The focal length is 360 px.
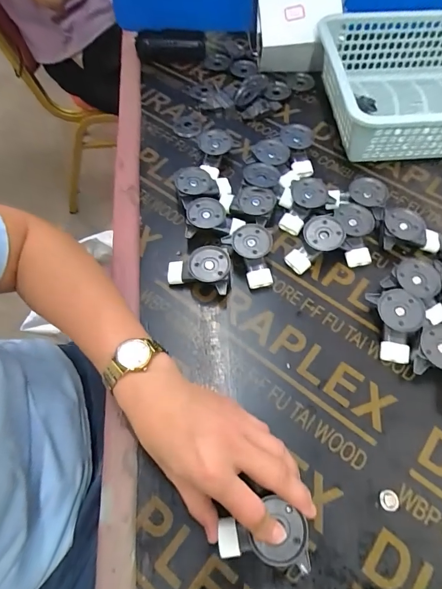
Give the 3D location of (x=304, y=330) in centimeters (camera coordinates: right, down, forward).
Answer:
(8.5, 3.7, 36.5)

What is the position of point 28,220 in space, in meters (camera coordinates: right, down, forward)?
(-0.187, -0.071, 0.347)

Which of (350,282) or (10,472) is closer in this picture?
(10,472)

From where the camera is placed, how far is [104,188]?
1.30 m

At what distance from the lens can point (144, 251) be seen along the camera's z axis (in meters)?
0.41

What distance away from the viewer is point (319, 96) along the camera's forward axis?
546 millimetres

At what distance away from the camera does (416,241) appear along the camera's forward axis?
397 mm

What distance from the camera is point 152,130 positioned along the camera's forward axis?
0.50 m

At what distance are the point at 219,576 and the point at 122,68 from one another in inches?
25.38

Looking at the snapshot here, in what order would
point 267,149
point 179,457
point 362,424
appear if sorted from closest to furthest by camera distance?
point 179,457 < point 362,424 < point 267,149

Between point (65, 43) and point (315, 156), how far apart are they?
778mm

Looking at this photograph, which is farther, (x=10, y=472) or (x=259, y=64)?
(x=259, y=64)

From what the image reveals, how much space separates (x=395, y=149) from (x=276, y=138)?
15.0cm

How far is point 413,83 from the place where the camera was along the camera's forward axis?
1.749ft

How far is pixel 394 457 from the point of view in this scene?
310mm

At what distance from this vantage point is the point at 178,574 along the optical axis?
27.4 centimetres

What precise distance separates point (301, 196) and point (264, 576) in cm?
36.4

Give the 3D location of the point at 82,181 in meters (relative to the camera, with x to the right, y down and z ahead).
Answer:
(-0.502, -0.407, 1.293)

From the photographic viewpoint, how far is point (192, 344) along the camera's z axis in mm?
358

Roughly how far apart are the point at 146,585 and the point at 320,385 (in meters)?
0.21

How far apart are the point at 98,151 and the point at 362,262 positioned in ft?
3.62

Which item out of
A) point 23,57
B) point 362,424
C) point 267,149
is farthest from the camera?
point 23,57

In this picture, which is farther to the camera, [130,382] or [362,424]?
[362,424]
